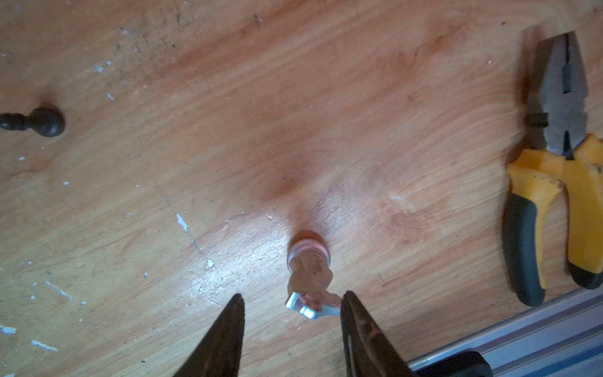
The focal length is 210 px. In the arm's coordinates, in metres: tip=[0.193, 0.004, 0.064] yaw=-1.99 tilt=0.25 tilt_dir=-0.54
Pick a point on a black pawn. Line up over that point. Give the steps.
Black pawn: pixel (45, 121)
Going straight down, the gripper lands at: (294, 248)
Error right in the image ≈ -0.141 m
Error up in the image ≈ 0.076 m
Image right, in the arm's axes = (cos(yaw), sin(yaw)) = (cos(-1.99), sin(-1.99)) = (-0.407, -0.913)
Image up, in the arm's axes = (-sin(yaw), cos(yaw)) = (0.913, -0.407)
Move = error right · image right + error up · image up = -0.141 · (-0.407, -0.913) + 0.076 · (0.913, -0.407) = (0.127, 0.098) m
New position = tip + move = (0.193, 0.004) + (0.127, 0.098) = (0.320, 0.102) m
Length of the move = √(0.127² + 0.098²) = 0.160 m
Lined up before moving (within 0.02 m)? 0.160 ≥ 0.02, so no
